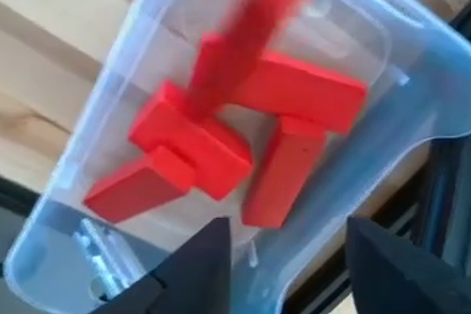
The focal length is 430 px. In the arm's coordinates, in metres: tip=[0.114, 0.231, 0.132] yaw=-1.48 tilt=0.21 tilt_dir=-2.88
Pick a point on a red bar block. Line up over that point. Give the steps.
Red bar block: pixel (207, 144)
Going straight down, the gripper lands at: (264, 69)
Gap right in the picture ≈ -0.028 m
Gap up in the picture ≈ -0.034 m
Picture right, in the arm's axes = (cos(yaw), sin(yaw)) = (cos(-1.48), sin(-1.48)) = (0.091, -0.996)
Picture up, in the arm's axes = (-sin(yaw), cos(yaw)) = (0.996, 0.091)
Move = gap right × picture right + gap up × picture up = -0.028 × (0.091, -0.996) + (-0.034) × (0.996, 0.091) = (-0.036, 0.025) m
Goal = tip + move = (0.114, 0.231) + (-0.036, 0.025) = (0.078, 0.256) m
Distance to move = √((-0.036)² + 0.025²) = 0.044 m
Lined up to begin with (within 0.02 m)? 0.044 ≥ 0.02, so no
